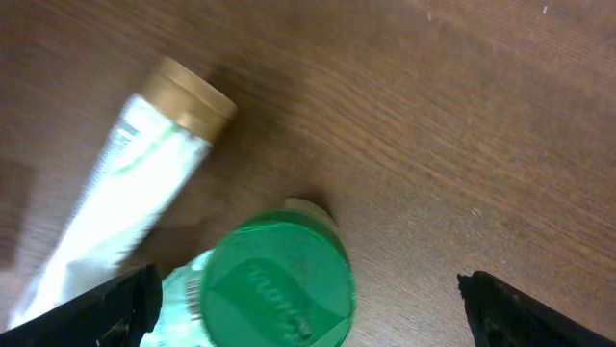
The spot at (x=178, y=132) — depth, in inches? 6.5 in
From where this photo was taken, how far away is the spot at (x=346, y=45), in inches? 8.2 in
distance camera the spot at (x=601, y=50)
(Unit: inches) 8.0 in
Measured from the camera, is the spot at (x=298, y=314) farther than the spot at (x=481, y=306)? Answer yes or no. yes
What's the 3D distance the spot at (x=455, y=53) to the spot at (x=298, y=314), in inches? 7.4 in
